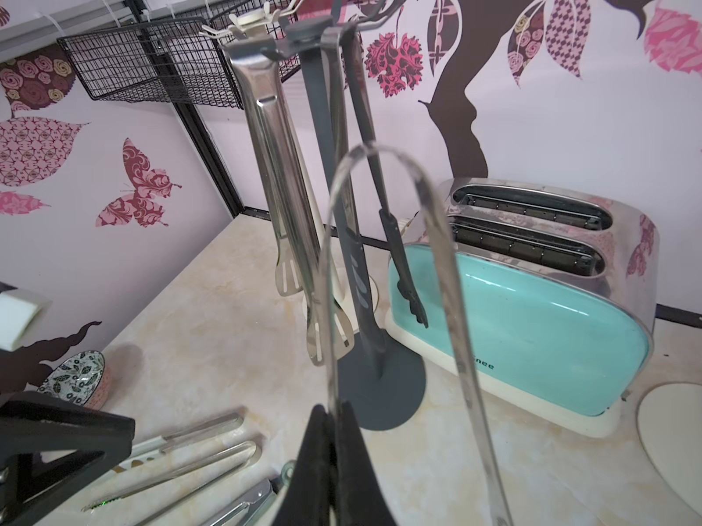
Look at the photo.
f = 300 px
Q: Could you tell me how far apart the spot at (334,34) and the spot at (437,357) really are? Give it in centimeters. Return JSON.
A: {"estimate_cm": 37.9}
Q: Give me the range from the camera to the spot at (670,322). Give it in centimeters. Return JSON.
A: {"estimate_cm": 43.0}
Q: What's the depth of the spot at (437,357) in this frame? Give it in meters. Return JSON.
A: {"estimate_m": 0.416}
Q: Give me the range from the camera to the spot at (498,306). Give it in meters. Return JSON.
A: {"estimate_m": 0.300}
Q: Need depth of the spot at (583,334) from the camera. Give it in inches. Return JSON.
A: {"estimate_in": 10.6}
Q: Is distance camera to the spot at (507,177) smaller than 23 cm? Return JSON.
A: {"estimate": false}
